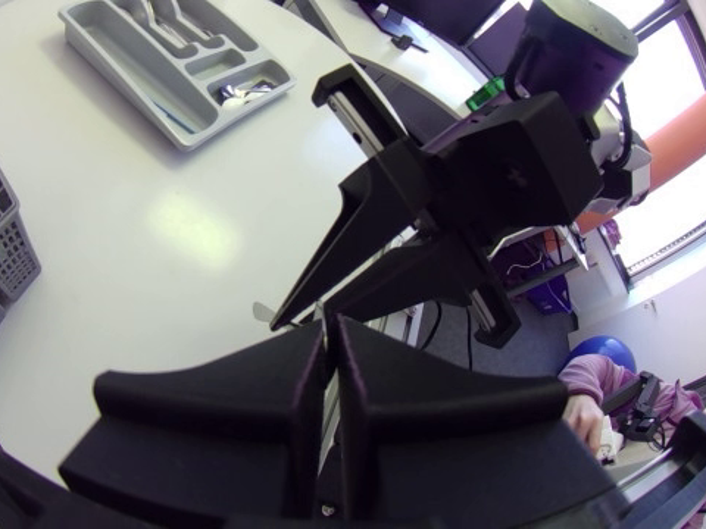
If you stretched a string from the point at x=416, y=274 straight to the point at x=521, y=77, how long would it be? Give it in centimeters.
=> 10.8 centimeters.
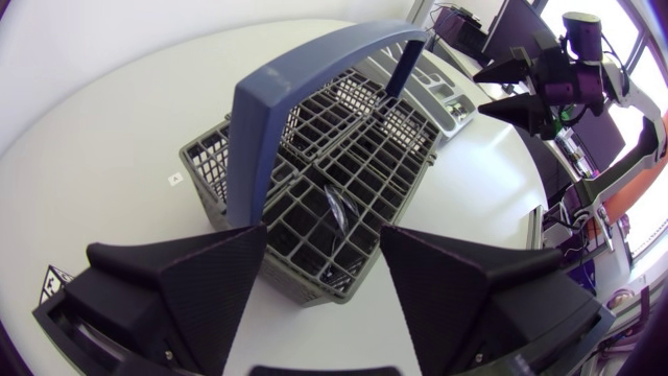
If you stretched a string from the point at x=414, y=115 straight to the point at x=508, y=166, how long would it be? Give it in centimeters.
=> 46.6 centimeters.
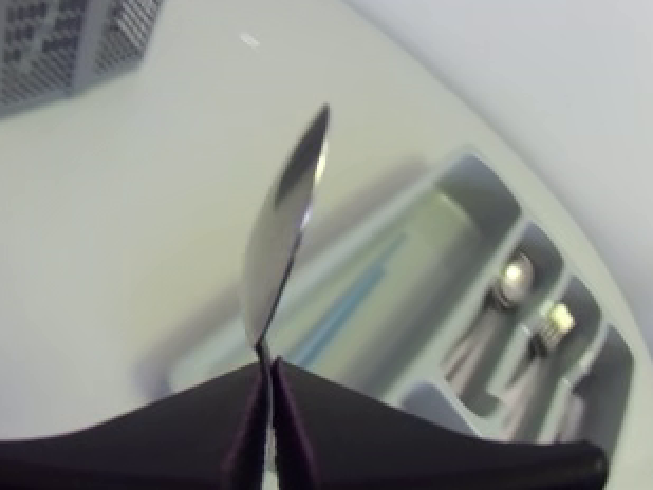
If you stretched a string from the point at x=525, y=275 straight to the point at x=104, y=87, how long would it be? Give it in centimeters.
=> 39.8 centimeters.
